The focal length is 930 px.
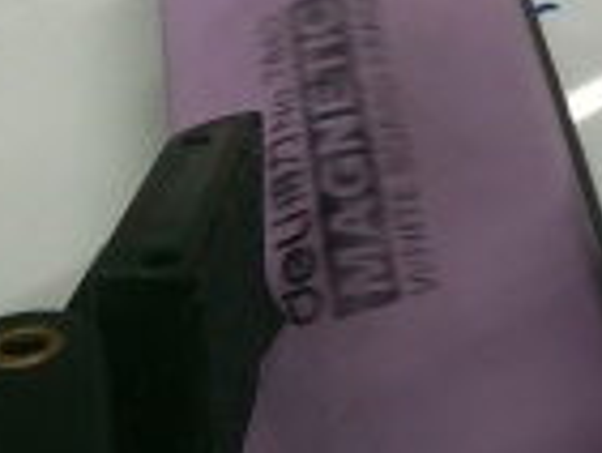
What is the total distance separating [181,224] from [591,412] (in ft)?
0.144

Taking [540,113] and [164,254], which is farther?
[540,113]

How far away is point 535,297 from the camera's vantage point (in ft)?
0.318

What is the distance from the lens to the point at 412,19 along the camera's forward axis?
0.124 metres

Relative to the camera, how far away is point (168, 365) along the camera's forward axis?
0.078 metres

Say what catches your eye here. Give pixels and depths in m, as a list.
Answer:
- purple magnetic whiteboard eraser [399, 224]: 0.107 m

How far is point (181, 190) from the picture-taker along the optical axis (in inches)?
3.52

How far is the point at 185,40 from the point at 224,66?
0.56 inches

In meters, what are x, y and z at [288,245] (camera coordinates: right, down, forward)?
(-0.001, 0.002, 0.114)

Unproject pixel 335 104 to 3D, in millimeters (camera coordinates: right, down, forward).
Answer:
(5, -16, 123)

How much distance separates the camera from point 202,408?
0.262 feet

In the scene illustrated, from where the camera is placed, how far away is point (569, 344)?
0.309ft

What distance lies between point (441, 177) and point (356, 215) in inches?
0.44

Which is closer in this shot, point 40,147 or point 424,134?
point 424,134

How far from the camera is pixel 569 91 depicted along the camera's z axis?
16.0 cm

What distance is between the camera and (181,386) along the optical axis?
0.258ft

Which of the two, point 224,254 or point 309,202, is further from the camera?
point 309,202

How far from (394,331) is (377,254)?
1.0 centimetres
